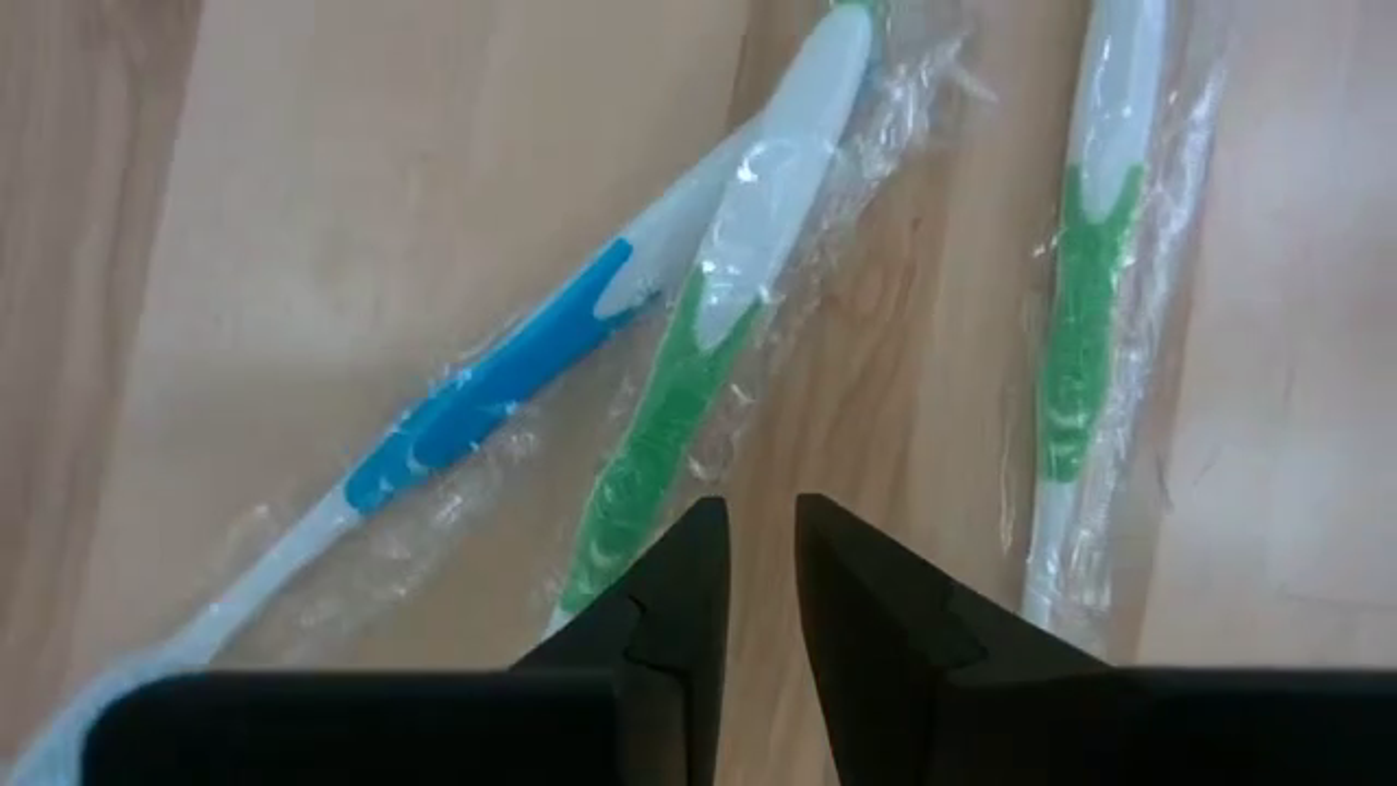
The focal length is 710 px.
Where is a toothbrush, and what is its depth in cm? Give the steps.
Position in the image: (773, 186)
Edges: (677, 307), (744, 339)
Size in the image = sqrt((744 - 677)^2 + (339 - 307)^2) = 74 px
Physical size ≈ 1.3 cm
Depth = focal length * physical size / size in the image = 710 * 1.3 / 74 = 12.5 cm
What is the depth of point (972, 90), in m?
0.14
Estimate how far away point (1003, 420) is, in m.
0.14
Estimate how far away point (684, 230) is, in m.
0.13
